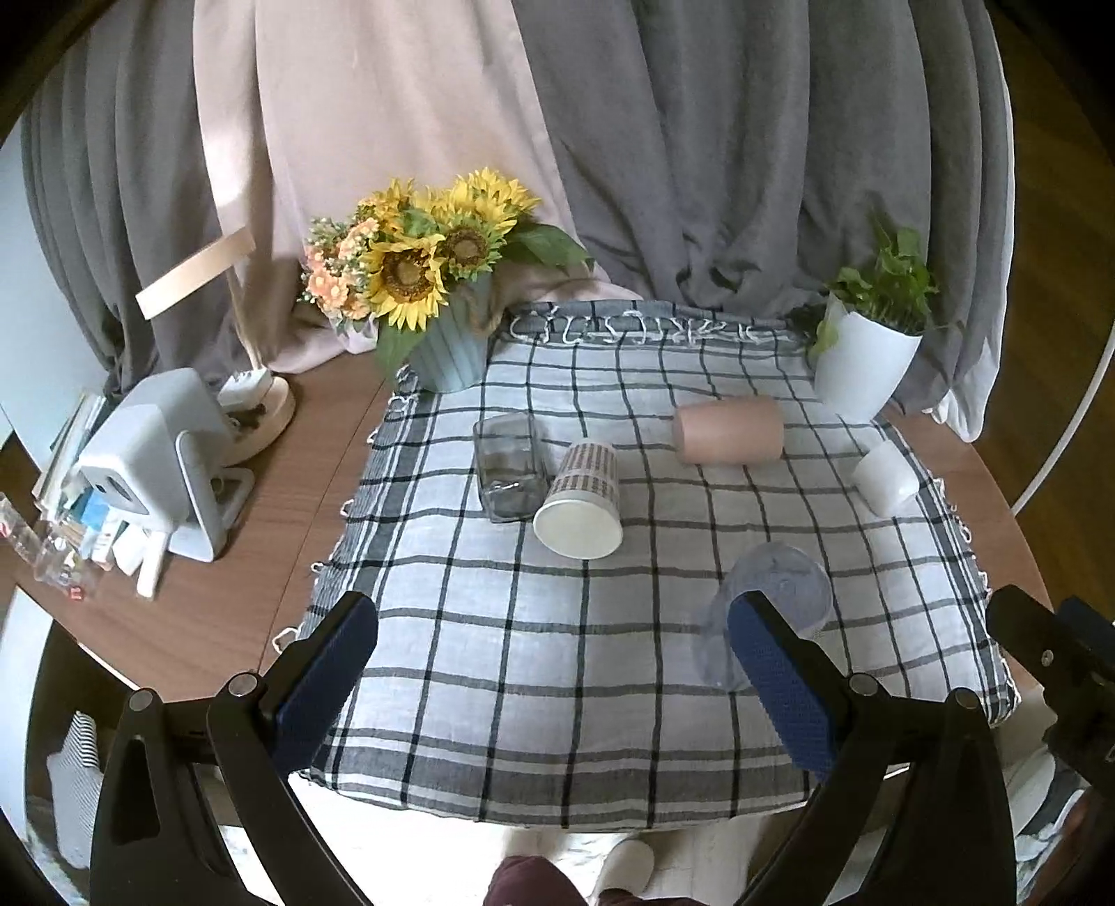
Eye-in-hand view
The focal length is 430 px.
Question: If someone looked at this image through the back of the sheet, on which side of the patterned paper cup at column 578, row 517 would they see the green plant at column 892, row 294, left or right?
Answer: left

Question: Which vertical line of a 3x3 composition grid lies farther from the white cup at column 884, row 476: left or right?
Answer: left

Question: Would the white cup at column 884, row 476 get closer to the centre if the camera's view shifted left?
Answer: no

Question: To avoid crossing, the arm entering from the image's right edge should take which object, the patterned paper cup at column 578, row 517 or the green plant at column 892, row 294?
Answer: the green plant

